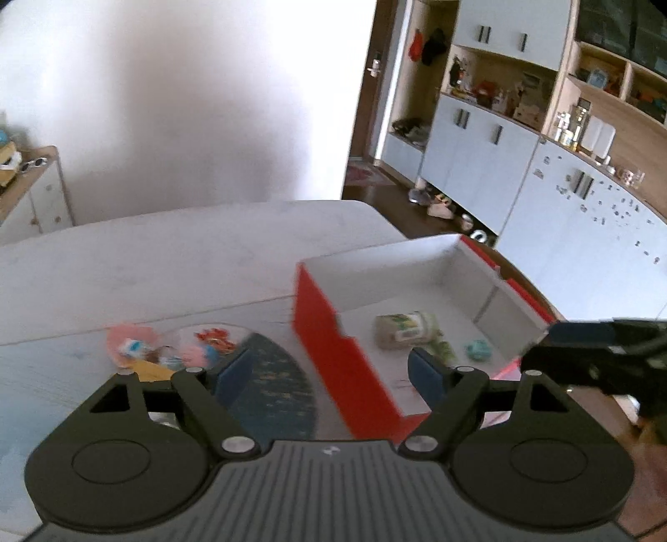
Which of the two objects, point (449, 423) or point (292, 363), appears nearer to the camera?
point (449, 423)

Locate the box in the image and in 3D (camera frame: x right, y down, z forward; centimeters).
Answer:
(347, 368), at (1.7, 8.5, 29.0)

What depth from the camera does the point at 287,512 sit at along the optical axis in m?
0.040

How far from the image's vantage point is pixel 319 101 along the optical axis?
114.9 centimetres

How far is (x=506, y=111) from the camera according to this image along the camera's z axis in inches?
73.31

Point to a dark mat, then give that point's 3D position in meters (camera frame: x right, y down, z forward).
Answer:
(271,387), at (-0.067, 0.125, 0.343)

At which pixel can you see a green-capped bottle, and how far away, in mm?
[406, 329], 381 mm

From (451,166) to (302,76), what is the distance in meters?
1.582

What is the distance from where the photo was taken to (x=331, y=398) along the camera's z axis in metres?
0.344

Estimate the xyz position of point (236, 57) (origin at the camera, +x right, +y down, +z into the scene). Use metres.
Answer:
(-0.341, -0.812, 0.894)

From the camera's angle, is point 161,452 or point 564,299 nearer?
point 161,452

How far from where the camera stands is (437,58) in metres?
2.294

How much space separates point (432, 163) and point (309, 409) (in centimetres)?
252.5

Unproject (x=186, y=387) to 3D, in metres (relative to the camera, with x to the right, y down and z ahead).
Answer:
(-0.043, 0.032, 0.084)

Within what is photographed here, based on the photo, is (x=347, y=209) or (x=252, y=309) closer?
(x=252, y=309)

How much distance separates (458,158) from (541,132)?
755 mm

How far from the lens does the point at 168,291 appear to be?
0.426 metres

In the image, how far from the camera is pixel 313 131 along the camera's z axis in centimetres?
123.3

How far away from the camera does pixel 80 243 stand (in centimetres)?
46.7

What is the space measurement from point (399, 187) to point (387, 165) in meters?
0.368
